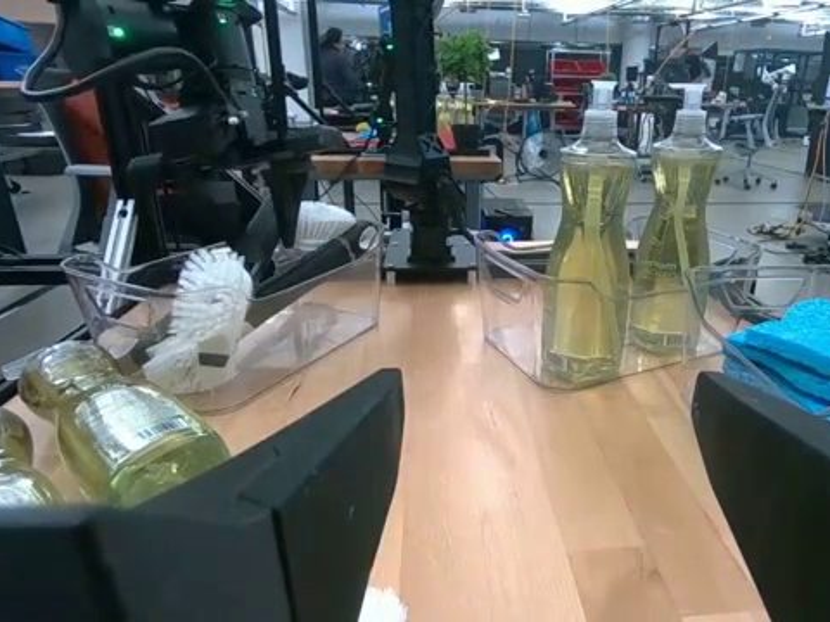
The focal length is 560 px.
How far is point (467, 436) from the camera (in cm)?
43.9
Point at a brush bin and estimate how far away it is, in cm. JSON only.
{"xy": [123, 296], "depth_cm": 41.7}
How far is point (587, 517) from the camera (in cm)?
35.9
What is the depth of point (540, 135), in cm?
408.9
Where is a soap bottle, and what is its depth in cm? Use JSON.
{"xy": [673, 249], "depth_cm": 52.2}
